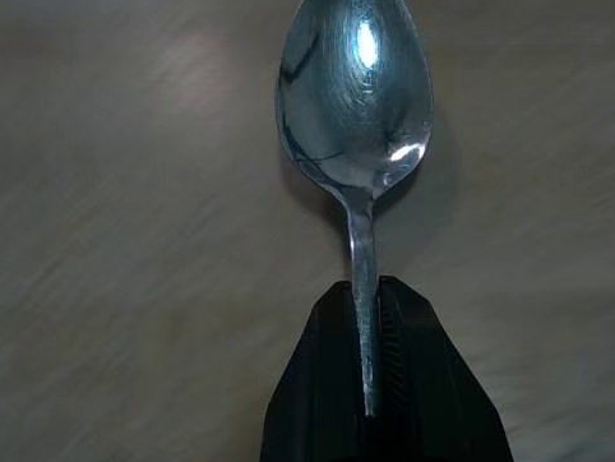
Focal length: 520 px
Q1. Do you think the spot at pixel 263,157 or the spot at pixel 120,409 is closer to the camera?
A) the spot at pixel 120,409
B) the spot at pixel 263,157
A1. A) the spot at pixel 120,409

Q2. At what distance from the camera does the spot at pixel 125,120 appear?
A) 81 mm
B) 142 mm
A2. B) 142 mm

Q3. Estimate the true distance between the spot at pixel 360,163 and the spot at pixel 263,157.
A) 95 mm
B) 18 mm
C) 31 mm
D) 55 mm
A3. C) 31 mm

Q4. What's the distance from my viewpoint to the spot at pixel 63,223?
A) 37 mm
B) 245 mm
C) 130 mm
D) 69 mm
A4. C) 130 mm

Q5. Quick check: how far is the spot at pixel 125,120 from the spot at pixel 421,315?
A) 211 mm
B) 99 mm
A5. B) 99 mm

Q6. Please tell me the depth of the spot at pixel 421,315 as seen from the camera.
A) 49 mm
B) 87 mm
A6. B) 87 mm

